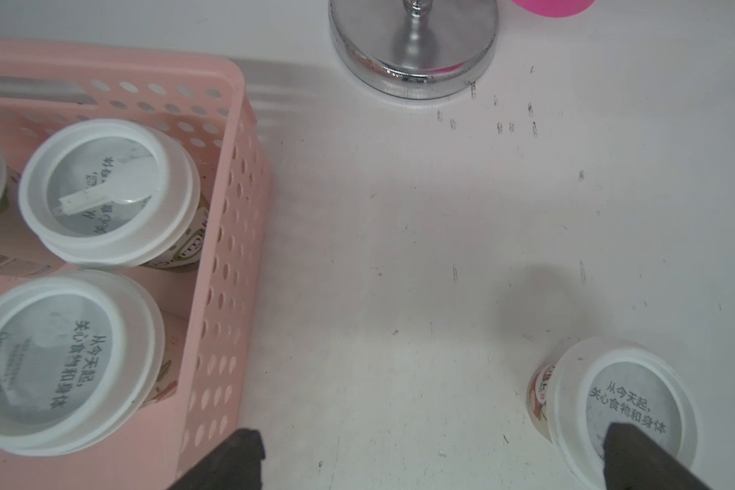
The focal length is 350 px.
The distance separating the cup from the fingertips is 13.8 cm.
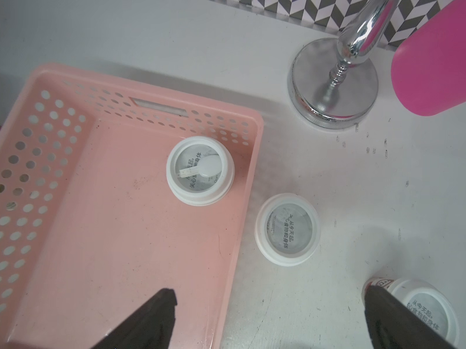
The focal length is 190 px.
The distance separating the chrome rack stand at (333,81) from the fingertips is 32.2 cm.
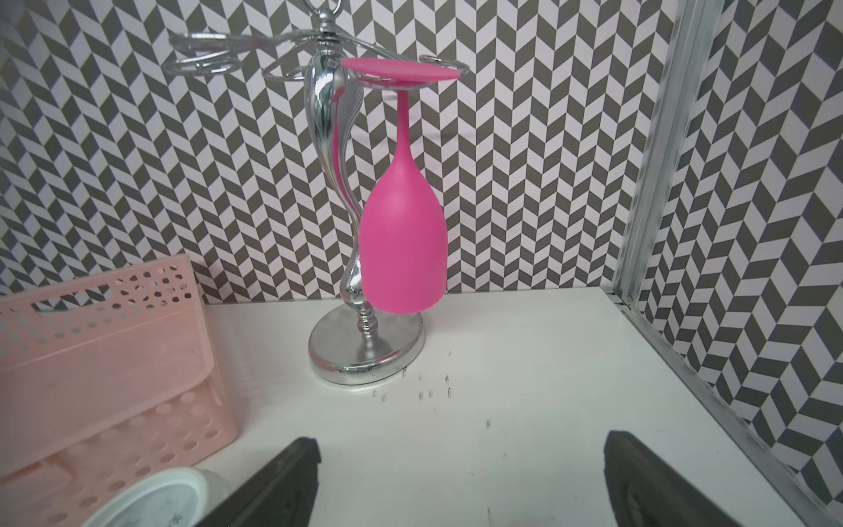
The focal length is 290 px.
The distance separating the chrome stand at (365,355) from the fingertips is 25.9 cm.
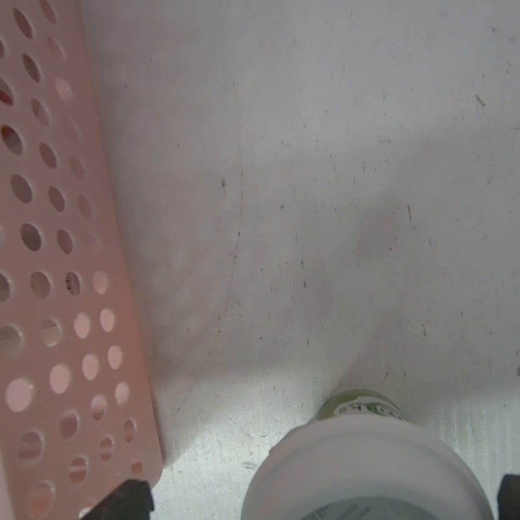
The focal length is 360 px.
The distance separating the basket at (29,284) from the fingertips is 9.8 cm.
